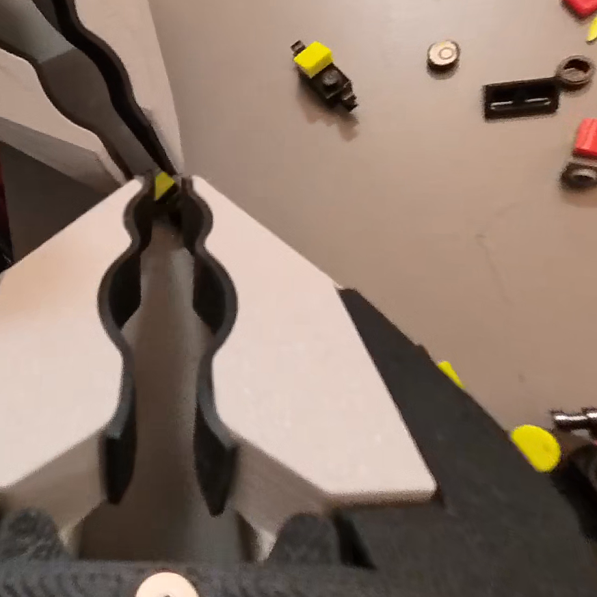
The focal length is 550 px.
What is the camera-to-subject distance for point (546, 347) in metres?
0.143

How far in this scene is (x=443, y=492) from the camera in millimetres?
73

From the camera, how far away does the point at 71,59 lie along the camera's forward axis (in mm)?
178

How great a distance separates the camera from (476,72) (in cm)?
15.5

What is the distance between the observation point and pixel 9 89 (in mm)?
114

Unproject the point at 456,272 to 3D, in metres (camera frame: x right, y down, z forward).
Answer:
(0.036, -0.008, 0.148)

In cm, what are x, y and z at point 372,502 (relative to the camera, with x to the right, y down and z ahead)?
(0.7, 2.3, 7.0)

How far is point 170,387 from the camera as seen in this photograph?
155mm

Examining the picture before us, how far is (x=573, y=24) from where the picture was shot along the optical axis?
15.3 cm

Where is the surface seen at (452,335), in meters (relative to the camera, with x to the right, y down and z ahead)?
(0.034, 0.007, 0.146)

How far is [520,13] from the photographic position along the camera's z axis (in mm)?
155

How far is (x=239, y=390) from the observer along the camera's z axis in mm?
78
